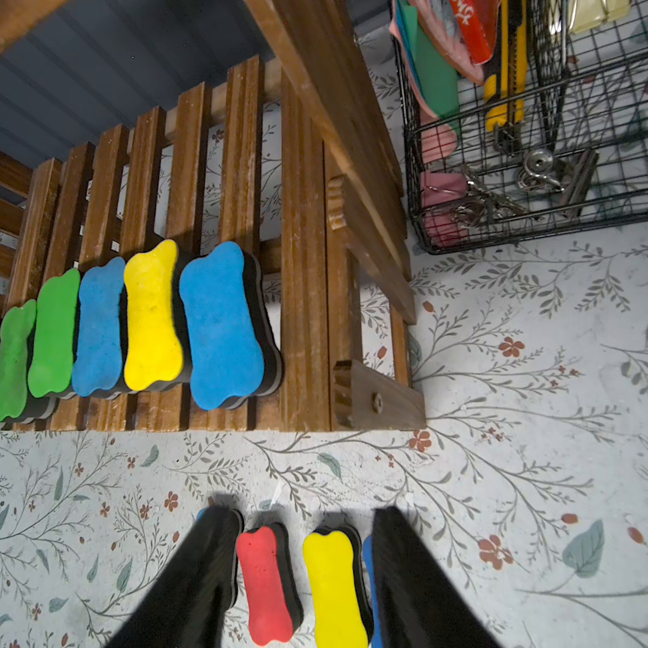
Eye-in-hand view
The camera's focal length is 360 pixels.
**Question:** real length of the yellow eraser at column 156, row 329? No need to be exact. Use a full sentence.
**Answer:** The length of the yellow eraser at column 156, row 329 is about 7 cm.

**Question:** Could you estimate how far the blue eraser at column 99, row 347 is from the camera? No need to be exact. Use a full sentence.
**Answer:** Measured from the camera, the blue eraser at column 99, row 347 is 20 cm away.

